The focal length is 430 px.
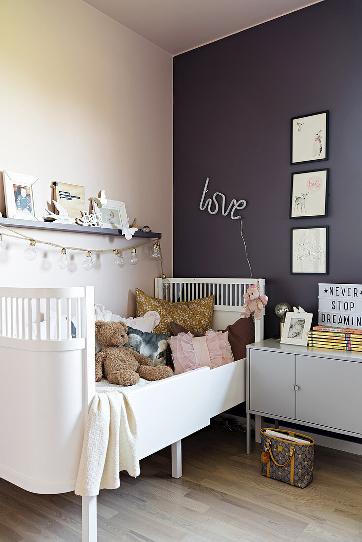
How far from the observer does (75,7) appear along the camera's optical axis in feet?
8.66

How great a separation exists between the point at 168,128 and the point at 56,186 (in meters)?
1.24

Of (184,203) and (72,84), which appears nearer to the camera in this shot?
(72,84)

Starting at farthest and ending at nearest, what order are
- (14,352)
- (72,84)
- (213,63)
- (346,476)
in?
(213,63)
(72,84)
(346,476)
(14,352)

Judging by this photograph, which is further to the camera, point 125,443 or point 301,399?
point 301,399

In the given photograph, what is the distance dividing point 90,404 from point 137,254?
5.28ft

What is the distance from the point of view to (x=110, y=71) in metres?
2.87

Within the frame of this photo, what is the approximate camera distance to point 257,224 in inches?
115

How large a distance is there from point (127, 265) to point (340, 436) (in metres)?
1.72

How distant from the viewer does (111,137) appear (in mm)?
2879

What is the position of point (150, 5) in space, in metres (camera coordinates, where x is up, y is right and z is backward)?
(1.69, -0.19, -2.72)

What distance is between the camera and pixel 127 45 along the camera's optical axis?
9.82ft

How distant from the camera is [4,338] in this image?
5.37 ft

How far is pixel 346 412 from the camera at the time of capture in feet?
7.04

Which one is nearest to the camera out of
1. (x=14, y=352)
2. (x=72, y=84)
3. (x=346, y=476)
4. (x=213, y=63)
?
(x=14, y=352)

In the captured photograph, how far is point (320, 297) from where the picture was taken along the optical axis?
2590 millimetres

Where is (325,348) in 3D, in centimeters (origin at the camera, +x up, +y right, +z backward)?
(-43, 79, -234)

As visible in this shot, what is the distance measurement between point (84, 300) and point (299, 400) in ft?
4.51

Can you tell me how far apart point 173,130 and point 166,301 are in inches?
54.5

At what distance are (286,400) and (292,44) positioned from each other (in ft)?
7.27

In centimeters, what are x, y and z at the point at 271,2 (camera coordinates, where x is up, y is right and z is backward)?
(168, 57, -267)

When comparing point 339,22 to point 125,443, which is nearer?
point 125,443

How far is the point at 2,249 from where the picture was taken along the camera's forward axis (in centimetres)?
220
